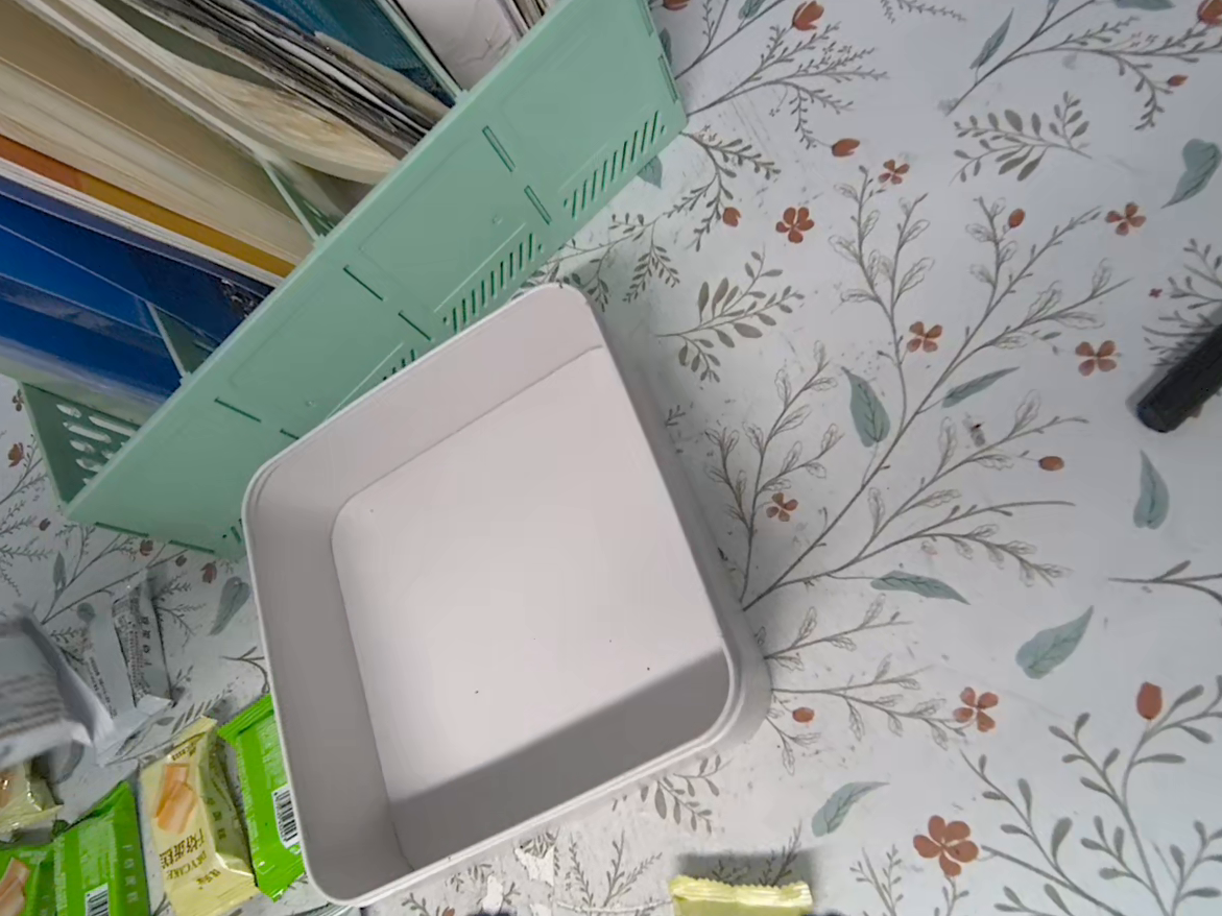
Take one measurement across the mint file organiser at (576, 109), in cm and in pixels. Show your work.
True span ≈ 33.2 cm
Edges: (73, 518), (667, 60)
Span in the image = √((667 − 73)² + (518 − 60)²) = 750 px
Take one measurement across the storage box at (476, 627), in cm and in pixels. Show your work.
True span ≈ 19.2 cm
Edges: (374, 393), (559, 816)
Span in the image = √((559 − 374)² + (816 − 393)²) = 462 px
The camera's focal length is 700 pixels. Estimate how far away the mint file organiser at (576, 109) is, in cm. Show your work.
Depth = focal length × true span / span in the image = 700 × 33.2 / 750 = 31.0 cm
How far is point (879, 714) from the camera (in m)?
0.270
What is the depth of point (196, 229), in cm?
30.8
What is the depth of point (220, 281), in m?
0.362
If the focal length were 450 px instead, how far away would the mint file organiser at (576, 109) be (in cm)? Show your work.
Depth = focal length × true span / span in the image = 450 × 33.2 / 750 = 19.9 cm
